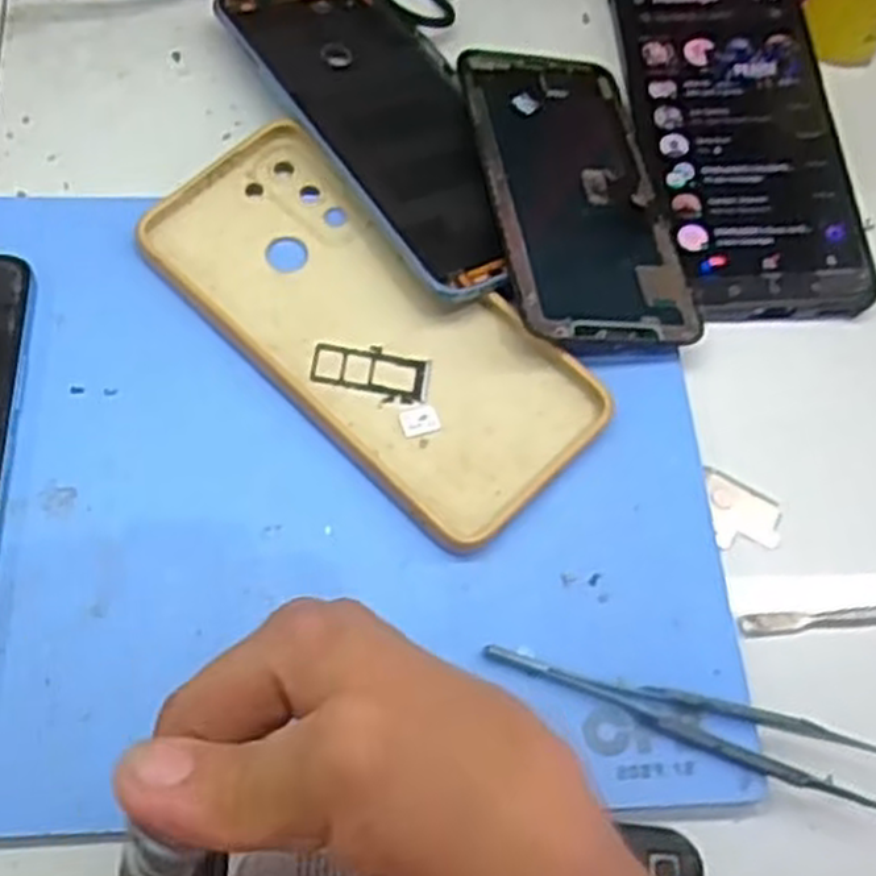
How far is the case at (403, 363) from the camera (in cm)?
37.1
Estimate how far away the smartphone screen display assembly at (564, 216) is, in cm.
39.4
